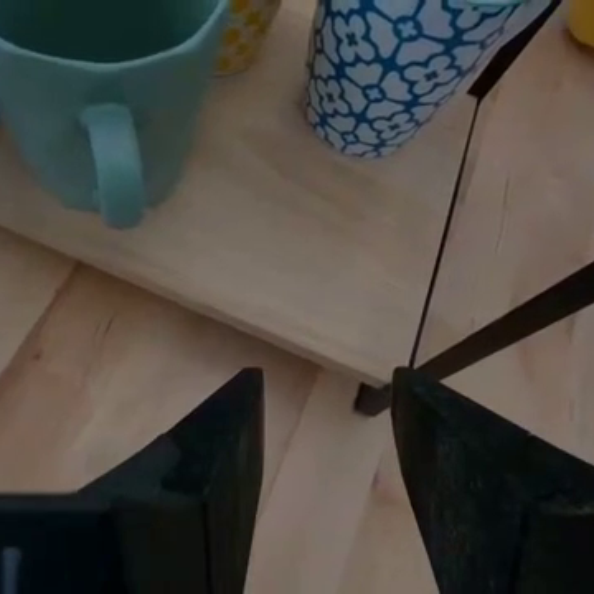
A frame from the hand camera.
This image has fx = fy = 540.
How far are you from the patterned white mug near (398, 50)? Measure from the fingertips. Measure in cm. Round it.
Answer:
16cm
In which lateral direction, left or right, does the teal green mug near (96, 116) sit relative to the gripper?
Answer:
Left
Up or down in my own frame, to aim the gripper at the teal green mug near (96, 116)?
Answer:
Up
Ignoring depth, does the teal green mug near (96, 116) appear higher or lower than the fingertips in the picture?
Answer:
Higher
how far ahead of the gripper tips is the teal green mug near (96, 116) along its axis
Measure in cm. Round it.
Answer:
8cm
